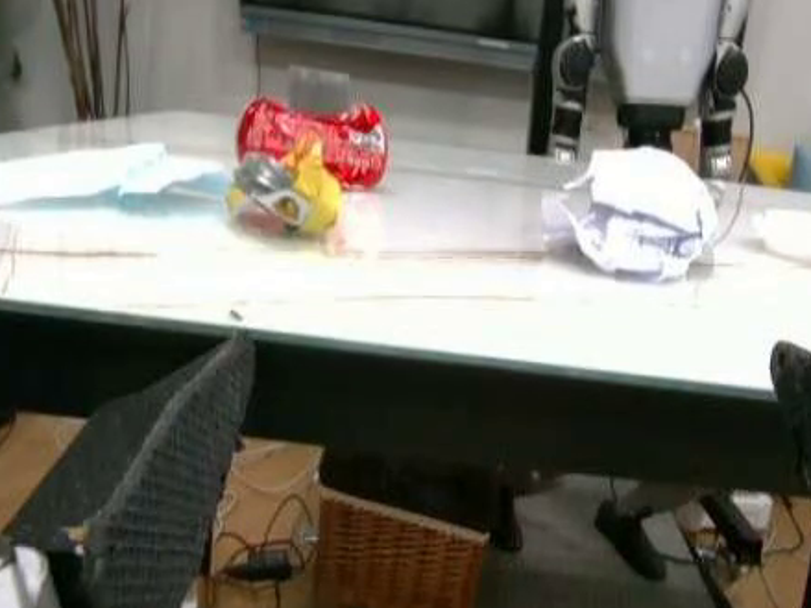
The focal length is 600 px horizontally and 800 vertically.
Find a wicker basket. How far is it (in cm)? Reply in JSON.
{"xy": [401, 566], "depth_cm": 105.9}
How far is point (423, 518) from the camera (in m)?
1.02
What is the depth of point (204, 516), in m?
0.10
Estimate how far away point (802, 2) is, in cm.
236.7
